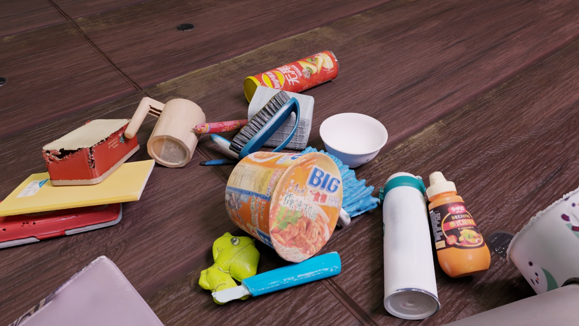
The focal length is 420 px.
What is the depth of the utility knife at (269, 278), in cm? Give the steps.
Edge pixels: (212, 296), (340, 261)
Actual span parallel to the image plane: about 17.8 cm
Span in pixels = sqrt((340 - 212)^2 + (296 - 261)^2) = 133 px
Distance from the camera = focal length * actual span / span in pixels = 420 * 17.8 / 133 = 56.2 cm
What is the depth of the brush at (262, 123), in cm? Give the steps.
Edge pixels: (297, 99), (240, 158)
Actual span parallel to the image plane: about 13.6 cm
Span in pixels = sqrt((297 - 240)^2 + (158 - 99)^2) = 82 px
Distance from the camera = focal length * actual span / span in pixels = 420 * 13.6 / 82 = 69.7 cm
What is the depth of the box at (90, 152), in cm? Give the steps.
Edge pixels: (51, 183), (136, 137)
Actual span parallel to the image plane: about 16.3 cm
Span in pixels = sqrt((136 - 51)^2 + (183 - 137)^2) = 97 px
Distance from the camera = focal length * actual span / span in pixels = 420 * 16.3 / 97 = 70.6 cm
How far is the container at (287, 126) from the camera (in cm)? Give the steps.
Edge pixels: (247, 112), (311, 126)
Actual span parallel to the image plane: about 12.4 cm
Span in pixels = sqrt((311 - 247)^2 + (126 - 112)^2) = 66 px
Distance from the camera = focal length * actual span / span in pixels = 420 * 12.4 / 66 = 78.9 cm
